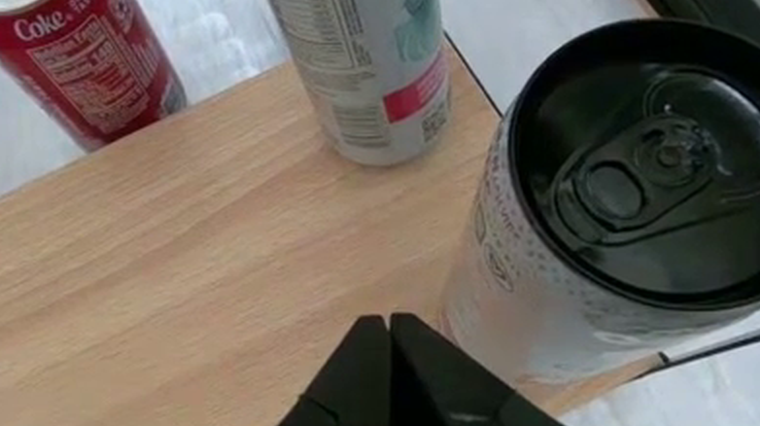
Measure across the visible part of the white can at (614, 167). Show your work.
Actual size ≈ 5.8 cm
Endpoints: (566, 46), (683, 338)
Apparent size = √((683 − 566)² + (338 − 46)²) = 315 px
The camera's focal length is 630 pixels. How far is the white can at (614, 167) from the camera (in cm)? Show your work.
Distance = focal length × actual size / apparent size = 630 × 5.8 / 315 = 11.6 cm
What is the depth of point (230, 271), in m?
0.27
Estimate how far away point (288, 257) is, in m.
0.27
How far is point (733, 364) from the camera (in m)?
0.28
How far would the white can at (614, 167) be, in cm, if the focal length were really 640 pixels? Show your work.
Distance = focal length × actual size / apparent size = 640 × 5.8 / 315 = 11.8 cm
